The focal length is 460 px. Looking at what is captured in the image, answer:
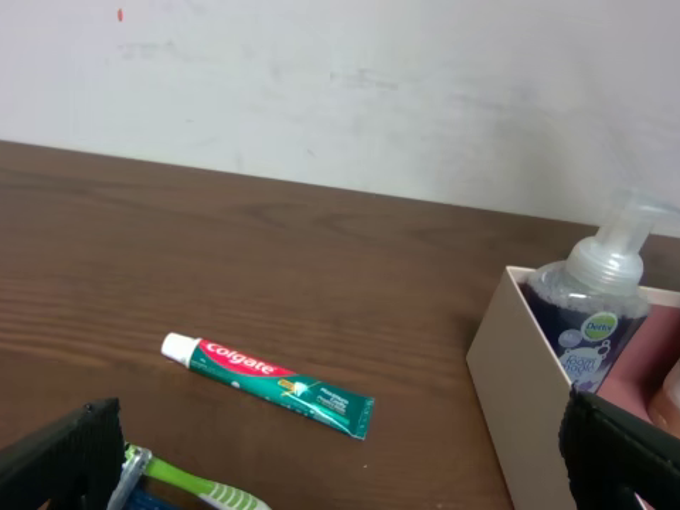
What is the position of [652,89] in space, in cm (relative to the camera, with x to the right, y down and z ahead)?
(38.7, -20.5, 57.0)

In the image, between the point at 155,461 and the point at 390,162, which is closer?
the point at 155,461

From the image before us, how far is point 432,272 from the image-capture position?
479 millimetres

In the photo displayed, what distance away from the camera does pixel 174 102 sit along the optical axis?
543 millimetres

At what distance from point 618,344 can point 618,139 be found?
0.409 metres

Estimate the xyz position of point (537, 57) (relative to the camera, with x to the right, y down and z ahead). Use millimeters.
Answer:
(232, -232, 540)

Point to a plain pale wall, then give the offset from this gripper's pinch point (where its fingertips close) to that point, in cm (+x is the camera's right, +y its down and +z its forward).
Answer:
(330, 85), offset (-0.9, -23.4, 44.9)

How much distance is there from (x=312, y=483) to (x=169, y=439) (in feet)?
0.287

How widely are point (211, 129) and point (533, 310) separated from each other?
16.94 inches

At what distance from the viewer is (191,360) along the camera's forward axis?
0.997ft

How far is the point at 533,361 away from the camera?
0.277 m

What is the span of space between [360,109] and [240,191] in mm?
177

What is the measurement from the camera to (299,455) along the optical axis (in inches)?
10.79

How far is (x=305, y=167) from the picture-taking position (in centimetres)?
60.0

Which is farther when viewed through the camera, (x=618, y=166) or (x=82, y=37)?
(x=618, y=166)

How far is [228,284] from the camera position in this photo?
0.403 m

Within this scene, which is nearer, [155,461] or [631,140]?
[155,461]

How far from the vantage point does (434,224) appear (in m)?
0.578
